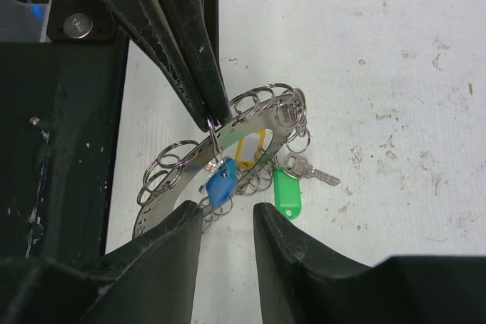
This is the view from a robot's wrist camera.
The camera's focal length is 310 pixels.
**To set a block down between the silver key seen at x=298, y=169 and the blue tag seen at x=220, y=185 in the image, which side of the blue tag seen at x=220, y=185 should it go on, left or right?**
Right

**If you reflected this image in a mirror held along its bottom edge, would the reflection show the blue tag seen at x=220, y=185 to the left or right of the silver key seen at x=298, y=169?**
Left

